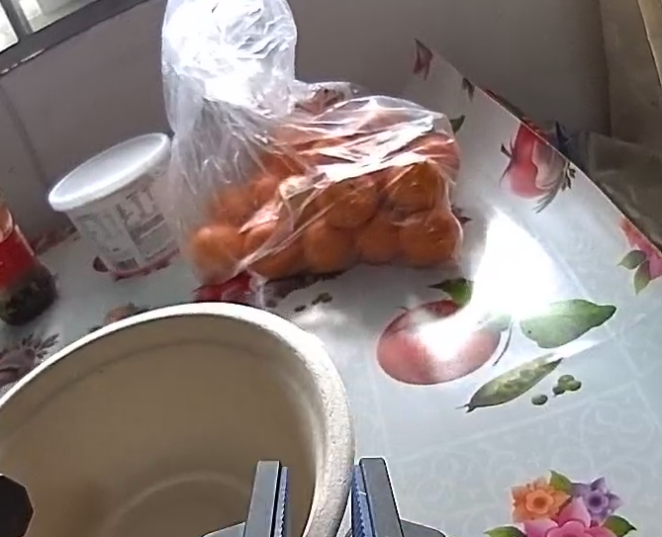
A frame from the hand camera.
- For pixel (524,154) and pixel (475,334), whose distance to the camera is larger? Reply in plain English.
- Probably pixel (524,154).
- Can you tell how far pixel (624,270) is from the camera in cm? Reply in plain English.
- Approximately 30.7 centimetres.
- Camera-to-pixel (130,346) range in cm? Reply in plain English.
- The depth is 19.0 centimetres.
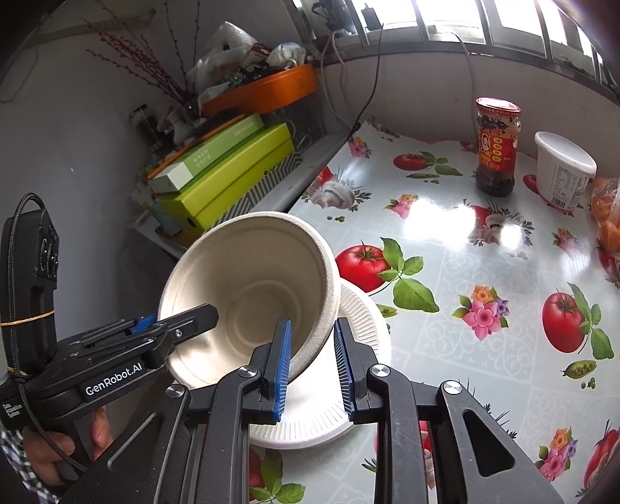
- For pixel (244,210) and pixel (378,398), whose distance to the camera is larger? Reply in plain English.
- Probably pixel (244,210).
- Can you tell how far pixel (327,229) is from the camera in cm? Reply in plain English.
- Approximately 32.3 centimetres.
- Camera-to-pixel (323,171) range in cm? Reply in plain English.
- The depth is 35.4 centimetres.
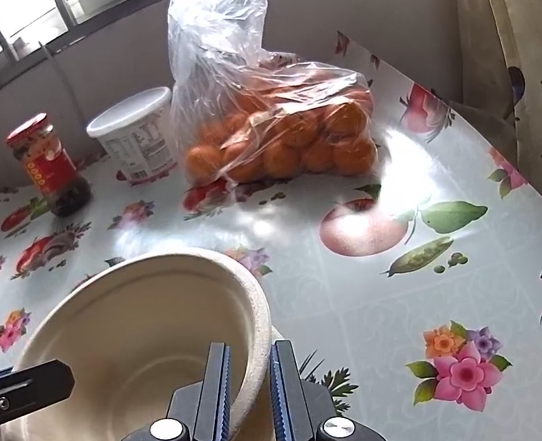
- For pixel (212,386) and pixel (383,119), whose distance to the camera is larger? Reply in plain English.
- Probably pixel (383,119).
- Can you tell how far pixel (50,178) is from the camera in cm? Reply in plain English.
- Approximately 43.8 centimetres.
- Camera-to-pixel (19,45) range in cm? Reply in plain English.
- The depth is 54.8 centimetres.
